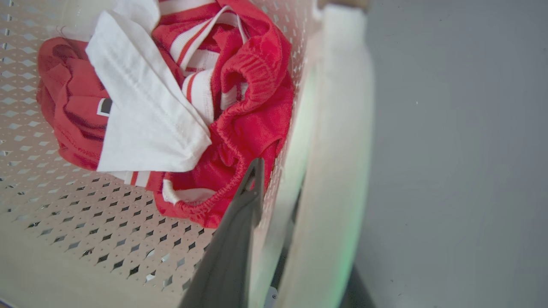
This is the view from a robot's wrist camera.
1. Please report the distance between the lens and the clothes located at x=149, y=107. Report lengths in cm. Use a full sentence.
From where the picture was taken, the clothes located at x=149, y=107 are about 17.0 cm away.
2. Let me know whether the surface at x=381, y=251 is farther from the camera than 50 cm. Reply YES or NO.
NO.
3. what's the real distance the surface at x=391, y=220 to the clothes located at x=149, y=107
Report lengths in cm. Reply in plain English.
Straight-line distance, the surface at x=391, y=220 to the clothes located at x=149, y=107: 41.3 cm.
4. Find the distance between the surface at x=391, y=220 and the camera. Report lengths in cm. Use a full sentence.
The range from the camera to the surface at x=391, y=220 is 37.9 cm.
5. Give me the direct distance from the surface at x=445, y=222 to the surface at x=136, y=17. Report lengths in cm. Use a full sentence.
The segment joining the surface at x=445, y=222 and the surface at x=136, y=17 has a length of 51.4 cm.
